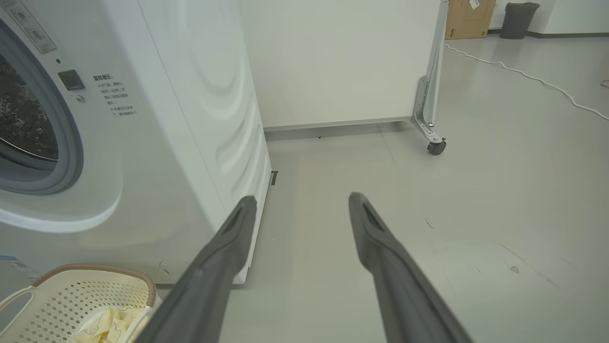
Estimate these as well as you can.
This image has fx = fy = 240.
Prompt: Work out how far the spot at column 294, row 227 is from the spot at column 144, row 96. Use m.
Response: Measured point to point, the spot at column 294, row 227 and the spot at column 144, row 96 are 0.487 m apart.

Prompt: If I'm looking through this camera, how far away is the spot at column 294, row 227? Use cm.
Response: The range from the camera to the spot at column 294, row 227 is 65.2 cm.

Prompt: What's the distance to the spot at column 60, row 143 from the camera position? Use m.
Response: Measured from the camera, the spot at column 60, row 143 is 0.308 m away.

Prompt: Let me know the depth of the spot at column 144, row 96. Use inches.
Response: The spot at column 144, row 96 appears at a camera distance of 9.8 in.

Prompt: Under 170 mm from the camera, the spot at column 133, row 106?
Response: no

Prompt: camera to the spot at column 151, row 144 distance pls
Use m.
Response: The distance from the camera to the spot at column 151, row 144 is 0.285 m.

